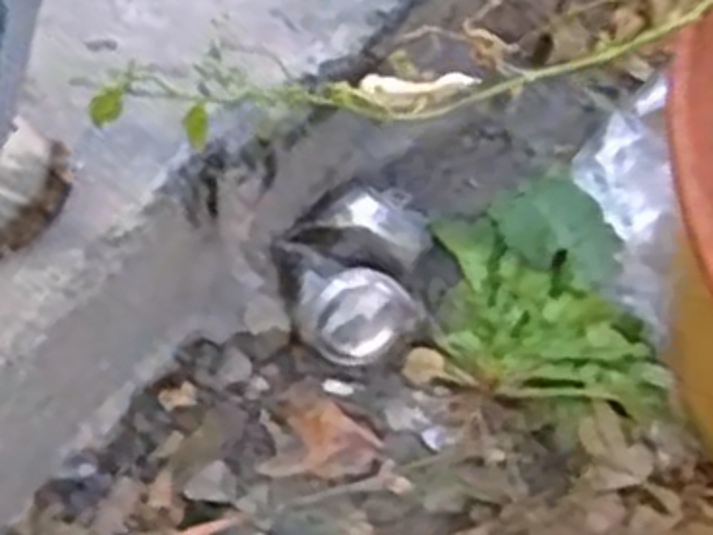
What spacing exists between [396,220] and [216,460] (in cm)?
16.3

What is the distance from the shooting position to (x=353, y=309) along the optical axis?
73.6 centimetres

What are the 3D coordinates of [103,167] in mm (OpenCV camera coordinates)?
(-122, -48, 650)

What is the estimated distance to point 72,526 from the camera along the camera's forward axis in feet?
2.259

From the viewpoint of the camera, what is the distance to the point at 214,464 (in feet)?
2.382

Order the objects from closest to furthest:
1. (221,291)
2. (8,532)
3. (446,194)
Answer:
(8,532) → (221,291) → (446,194)

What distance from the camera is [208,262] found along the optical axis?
72.9 cm

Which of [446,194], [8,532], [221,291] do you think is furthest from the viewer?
[446,194]

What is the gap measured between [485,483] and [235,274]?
17.8cm

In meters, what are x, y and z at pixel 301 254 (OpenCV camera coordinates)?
(-0.031, -0.007, 0.748)

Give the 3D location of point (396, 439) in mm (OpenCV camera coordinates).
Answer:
(22, 94, 742)

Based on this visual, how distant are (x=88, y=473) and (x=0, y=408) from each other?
11.6 cm

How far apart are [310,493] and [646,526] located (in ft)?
0.642

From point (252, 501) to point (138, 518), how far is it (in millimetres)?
61

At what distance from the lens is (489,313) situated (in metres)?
0.757

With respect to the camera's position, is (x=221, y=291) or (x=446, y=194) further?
(x=446, y=194)

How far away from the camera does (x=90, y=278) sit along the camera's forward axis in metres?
0.620

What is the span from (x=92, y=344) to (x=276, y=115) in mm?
145

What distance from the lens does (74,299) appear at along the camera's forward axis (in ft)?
2.017

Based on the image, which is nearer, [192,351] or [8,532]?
[8,532]

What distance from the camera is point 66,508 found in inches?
27.22

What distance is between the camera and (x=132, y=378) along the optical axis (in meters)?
0.721
